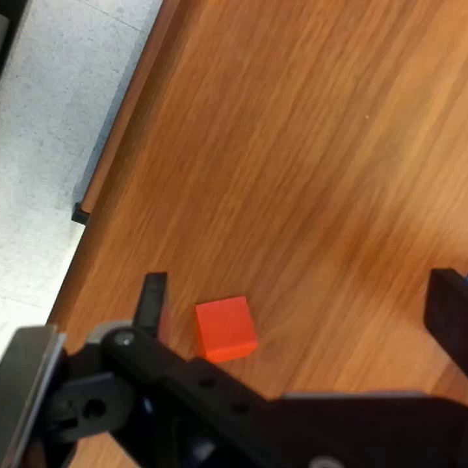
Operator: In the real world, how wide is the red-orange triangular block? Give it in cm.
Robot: Somewhere near 3.1 centimetres.
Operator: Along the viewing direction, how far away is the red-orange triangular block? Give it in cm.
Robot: Estimated at 25.5 centimetres.
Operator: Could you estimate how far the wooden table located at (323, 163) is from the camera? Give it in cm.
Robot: Estimated at 25.0 centimetres.
